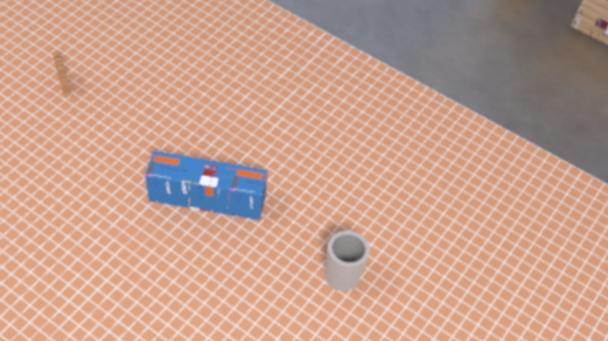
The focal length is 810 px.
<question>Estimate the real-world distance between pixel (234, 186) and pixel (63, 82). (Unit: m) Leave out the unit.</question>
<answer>0.305</answer>
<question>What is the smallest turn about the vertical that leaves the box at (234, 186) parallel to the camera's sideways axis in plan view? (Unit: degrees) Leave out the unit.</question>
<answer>9</answer>
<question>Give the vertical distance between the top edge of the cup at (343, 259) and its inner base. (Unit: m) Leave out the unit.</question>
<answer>0.062</answer>
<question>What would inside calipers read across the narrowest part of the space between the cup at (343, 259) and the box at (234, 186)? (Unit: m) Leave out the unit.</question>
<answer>0.103</answer>
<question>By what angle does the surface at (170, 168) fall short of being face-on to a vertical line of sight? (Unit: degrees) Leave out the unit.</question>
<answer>0</answer>
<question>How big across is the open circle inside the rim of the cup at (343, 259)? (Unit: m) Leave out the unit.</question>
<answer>0.039</answer>
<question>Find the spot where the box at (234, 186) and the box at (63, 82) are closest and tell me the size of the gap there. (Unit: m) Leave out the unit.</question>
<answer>0.188</answer>
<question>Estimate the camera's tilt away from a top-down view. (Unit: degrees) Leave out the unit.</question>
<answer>37</answer>
